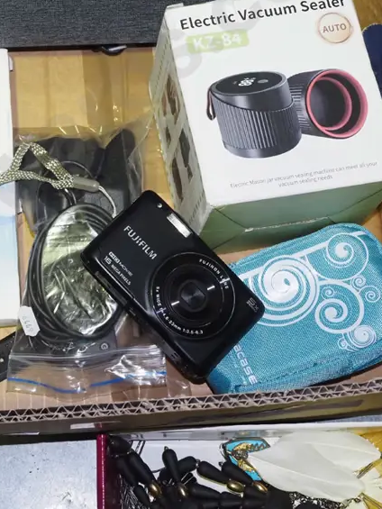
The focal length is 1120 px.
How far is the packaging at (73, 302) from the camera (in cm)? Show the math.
Edges: (62, 136), (89, 392)
Physical span ≈ 15.7 cm
Apparent span = √((89 - 62)² + (392 - 136)²) = 257 px
Depth = focal length · physical span / apparent span = 1120 · 15.7 / 257 = 68.4 cm
